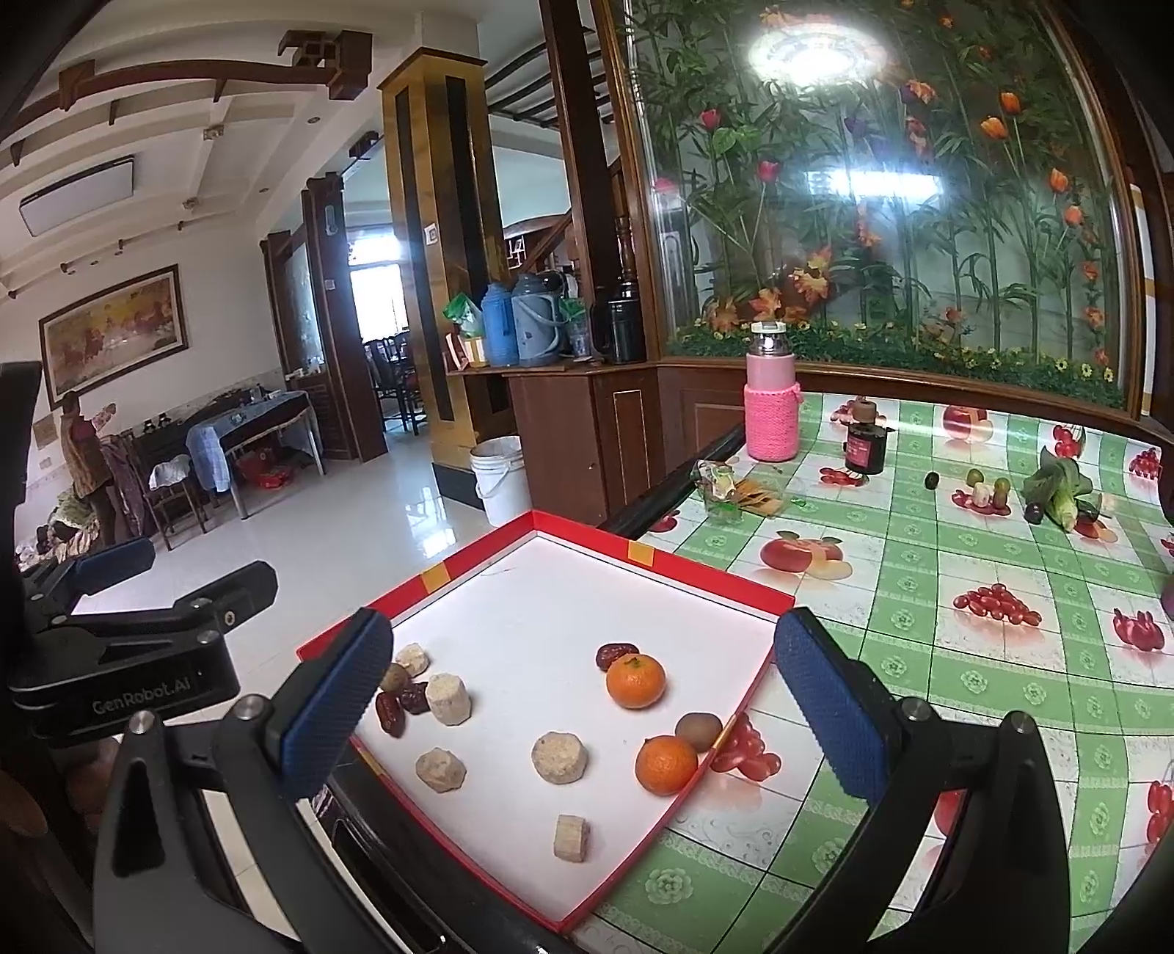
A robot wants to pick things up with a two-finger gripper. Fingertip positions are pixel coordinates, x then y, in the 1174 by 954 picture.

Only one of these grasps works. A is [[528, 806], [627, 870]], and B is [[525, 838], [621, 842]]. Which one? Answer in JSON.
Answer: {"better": "B", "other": "blocked"}

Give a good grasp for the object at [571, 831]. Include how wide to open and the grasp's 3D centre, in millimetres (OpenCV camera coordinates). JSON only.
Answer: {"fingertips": [[536, 839], [608, 842]], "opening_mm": 36, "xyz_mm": [-5, 175, 170]}

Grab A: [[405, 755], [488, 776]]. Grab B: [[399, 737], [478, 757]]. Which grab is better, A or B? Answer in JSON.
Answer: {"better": "A", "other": "slips"}

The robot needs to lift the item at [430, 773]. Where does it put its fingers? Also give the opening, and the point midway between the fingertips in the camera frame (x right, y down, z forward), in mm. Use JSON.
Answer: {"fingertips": [[406, 743], [488, 798]], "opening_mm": 66, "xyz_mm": [-79, 163, 211]}

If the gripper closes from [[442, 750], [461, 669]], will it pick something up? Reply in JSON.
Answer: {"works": true}

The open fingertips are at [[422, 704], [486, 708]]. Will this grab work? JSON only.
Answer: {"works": true}

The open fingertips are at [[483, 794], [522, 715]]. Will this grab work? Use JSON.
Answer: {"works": false, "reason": "misses"}

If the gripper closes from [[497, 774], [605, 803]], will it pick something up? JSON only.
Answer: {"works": false, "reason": "slips"}

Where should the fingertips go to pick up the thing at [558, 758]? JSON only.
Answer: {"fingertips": [[516, 774], [605, 754]]}

